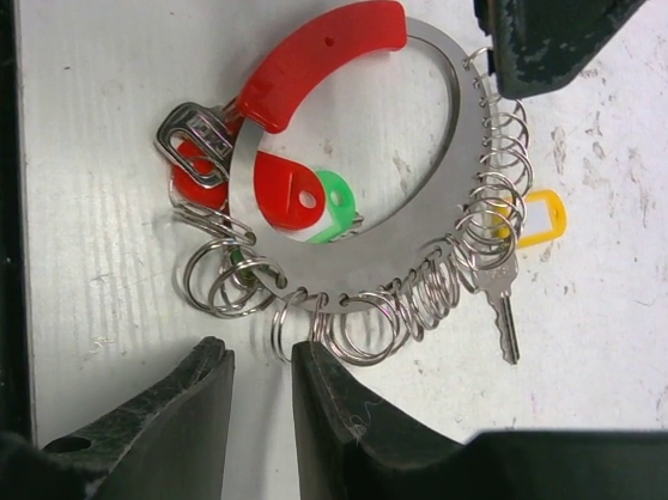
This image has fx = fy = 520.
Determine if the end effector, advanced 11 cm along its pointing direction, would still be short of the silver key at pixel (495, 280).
No
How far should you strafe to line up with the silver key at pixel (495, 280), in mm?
Right by 94 mm
